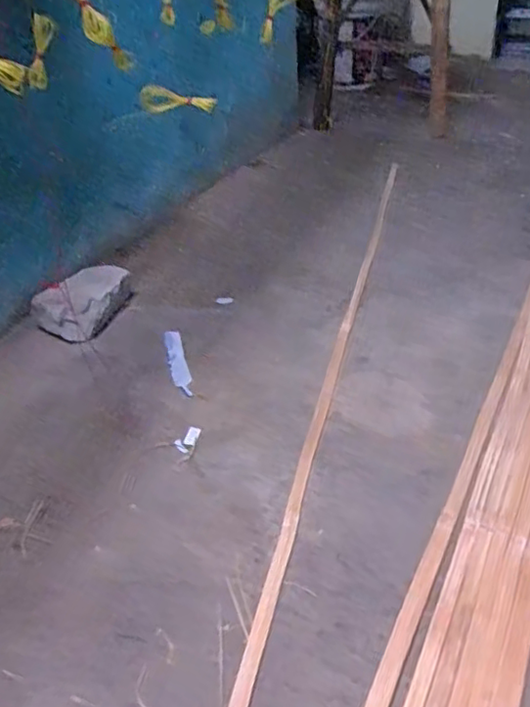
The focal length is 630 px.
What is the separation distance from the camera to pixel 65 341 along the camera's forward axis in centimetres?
124.5

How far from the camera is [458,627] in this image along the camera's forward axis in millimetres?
719

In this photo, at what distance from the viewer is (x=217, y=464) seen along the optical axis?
3.246 ft

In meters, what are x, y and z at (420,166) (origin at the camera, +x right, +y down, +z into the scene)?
(0.505, -0.605, 2.020)

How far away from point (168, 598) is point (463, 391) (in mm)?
620

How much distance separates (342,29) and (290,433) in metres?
1.964

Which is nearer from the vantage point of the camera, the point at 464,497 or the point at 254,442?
the point at 464,497

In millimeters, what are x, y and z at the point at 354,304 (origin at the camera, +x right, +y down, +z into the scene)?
(188, -103, 1315)

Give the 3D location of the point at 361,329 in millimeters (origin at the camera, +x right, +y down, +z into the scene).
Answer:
(190, -48, 1237)

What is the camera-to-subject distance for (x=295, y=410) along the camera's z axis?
3.559 feet

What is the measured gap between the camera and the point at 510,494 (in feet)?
2.846

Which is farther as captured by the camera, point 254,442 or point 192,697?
point 254,442

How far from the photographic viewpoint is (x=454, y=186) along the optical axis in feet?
6.284

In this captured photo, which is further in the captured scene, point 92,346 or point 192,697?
point 92,346

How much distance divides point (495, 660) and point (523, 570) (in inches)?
5.11

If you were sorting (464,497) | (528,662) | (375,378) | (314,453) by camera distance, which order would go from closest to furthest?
1. (528,662)
2. (464,497)
3. (314,453)
4. (375,378)

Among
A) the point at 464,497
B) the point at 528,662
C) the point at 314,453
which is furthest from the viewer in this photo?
the point at 314,453

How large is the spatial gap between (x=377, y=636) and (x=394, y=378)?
1.654ft

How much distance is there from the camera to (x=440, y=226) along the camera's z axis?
1646 millimetres

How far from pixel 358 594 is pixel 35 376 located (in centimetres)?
74.6

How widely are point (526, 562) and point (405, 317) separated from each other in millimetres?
607

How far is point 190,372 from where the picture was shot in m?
1.154

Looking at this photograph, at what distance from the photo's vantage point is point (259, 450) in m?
1.018
